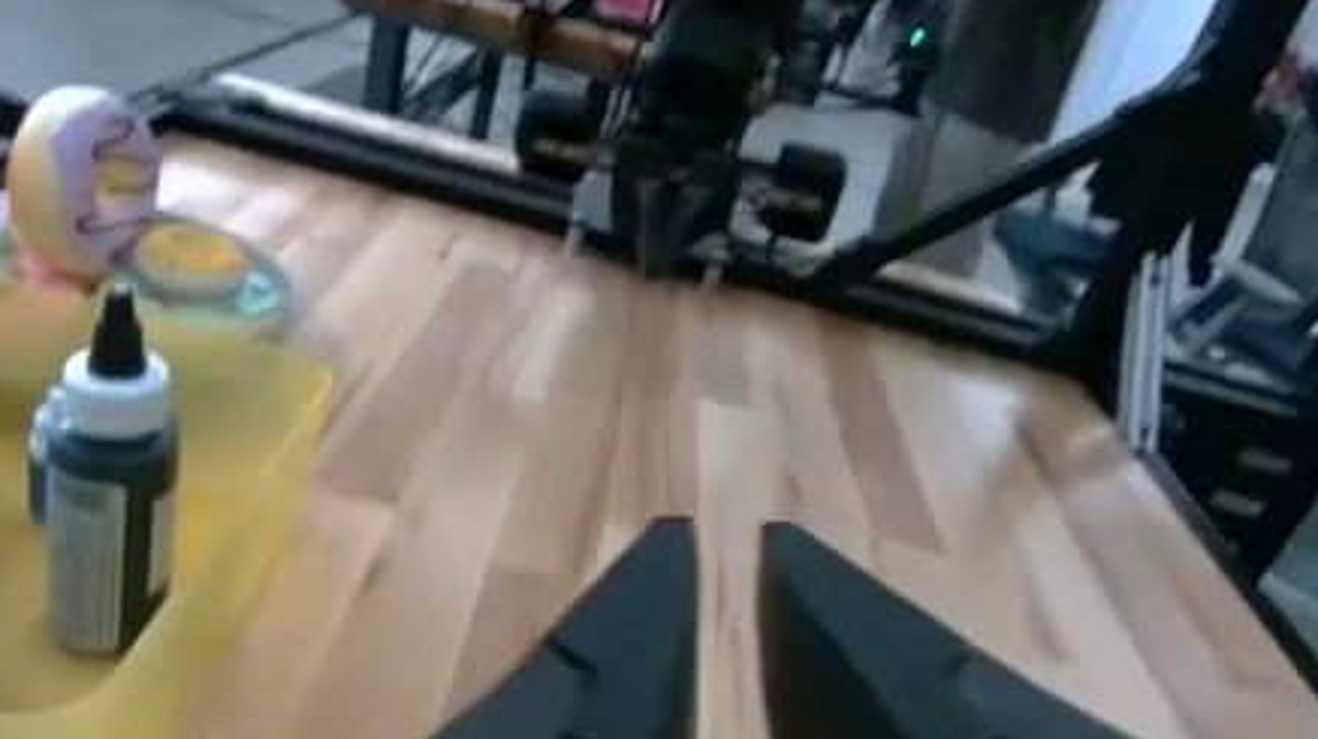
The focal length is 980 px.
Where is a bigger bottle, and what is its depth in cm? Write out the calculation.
Location: (113, 450)
Opposite edges: (111, 294), (111, 653)
Size in pixels = 653 - 294 = 359 px
Physical size: about 10.9 cm
Distance from the camera = focal length * physical size / size in pixels = 980 * 10.9 / 359 = 29.8 cm
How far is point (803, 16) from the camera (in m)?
0.550
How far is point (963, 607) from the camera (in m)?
0.431
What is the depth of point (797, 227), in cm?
59.1
